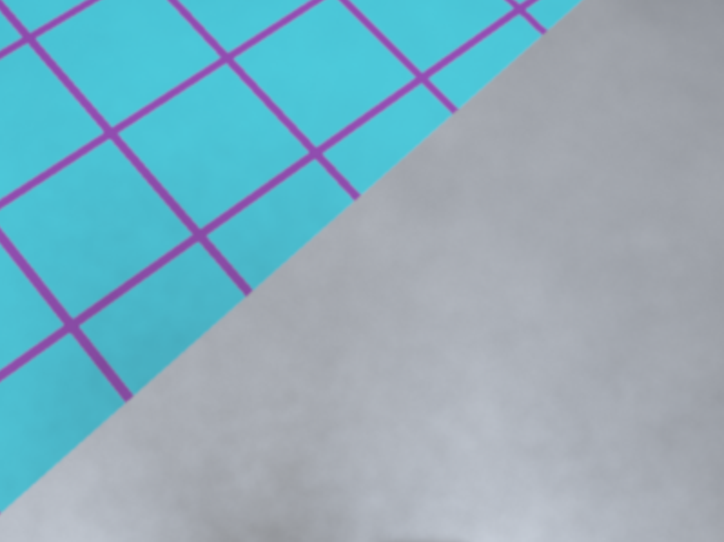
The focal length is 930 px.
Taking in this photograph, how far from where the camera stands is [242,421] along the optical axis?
10.72 inches

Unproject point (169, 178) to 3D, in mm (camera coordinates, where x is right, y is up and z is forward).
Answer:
(-62, 30, 302)

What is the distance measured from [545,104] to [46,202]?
16.9 centimetres

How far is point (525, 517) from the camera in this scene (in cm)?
26.6

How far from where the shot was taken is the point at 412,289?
0.292 meters

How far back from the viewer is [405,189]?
30.5cm

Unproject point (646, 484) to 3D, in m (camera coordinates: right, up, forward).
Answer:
(0.084, -0.063, 0.272)

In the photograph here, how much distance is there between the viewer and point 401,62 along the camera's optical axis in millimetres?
325

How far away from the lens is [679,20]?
339mm

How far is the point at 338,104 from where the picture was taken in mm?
317

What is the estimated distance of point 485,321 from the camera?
11.37 inches

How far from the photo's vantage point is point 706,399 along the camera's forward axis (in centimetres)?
28.3

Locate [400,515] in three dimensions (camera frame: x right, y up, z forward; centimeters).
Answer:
(1.1, -7.0, 26.4)
